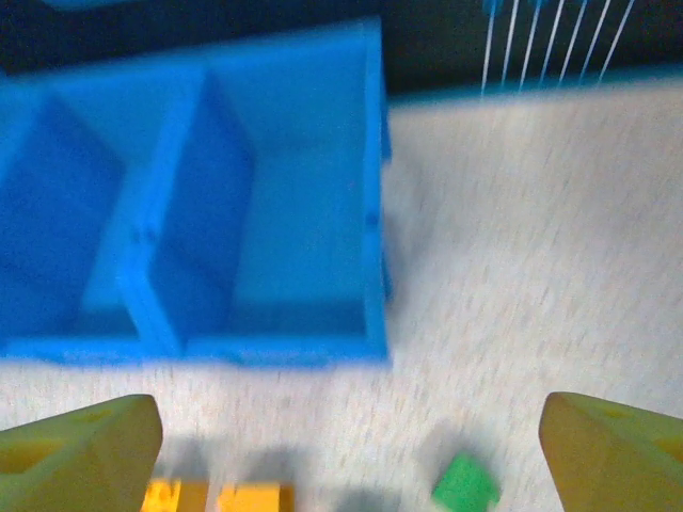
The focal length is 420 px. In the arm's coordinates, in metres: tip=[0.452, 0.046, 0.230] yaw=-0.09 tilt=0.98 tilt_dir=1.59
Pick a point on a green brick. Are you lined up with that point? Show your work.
Green brick: pixel (465, 484)
Going straight down, the gripper lands at: (405, 467)
Error right in the image ~ 0.036 m
Error up in the image ~ -0.012 m
Image right, in the arm's axes = (cos(yaw), sin(yaw)) = (cos(-0.09), sin(-0.09)) = (0.996, -0.090)
Image up, in the arm's axes = (-sin(yaw), cos(yaw)) = (0.090, 0.996)
Move = error right * image right + error up * image up = 0.036 * (0.996, -0.090) + (-0.012) * (0.090, 0.996) = (0.035, -0.015) m
Goal = tip + move = (0.452, 0.046) + (0.035, -0.015) = (0.487, 0.031) m
Distance to move = sqrt(0.035**2 + (-0.015)**2) = 0.038 m
Lined up (within 0.02 m)? 0.038 >= 0.02, so no
